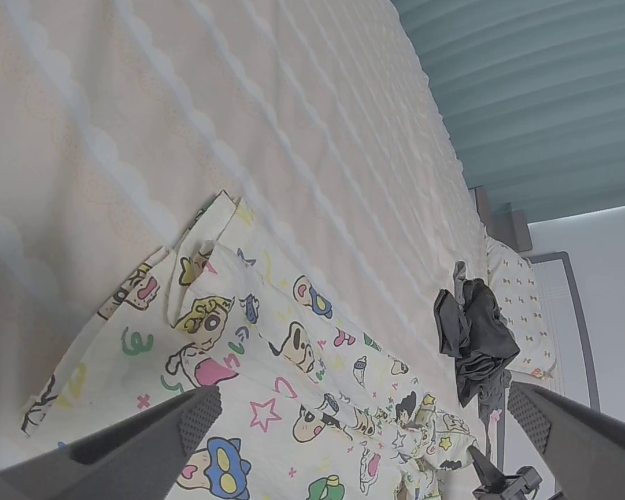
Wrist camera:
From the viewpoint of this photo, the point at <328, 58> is 39 cm away.
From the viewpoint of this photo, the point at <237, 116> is 24 cm away.
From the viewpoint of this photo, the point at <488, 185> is 158 cm away.
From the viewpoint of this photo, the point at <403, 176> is 55 cm away.
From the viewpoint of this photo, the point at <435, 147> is 85 cm away.
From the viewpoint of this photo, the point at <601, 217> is 132 cm away.
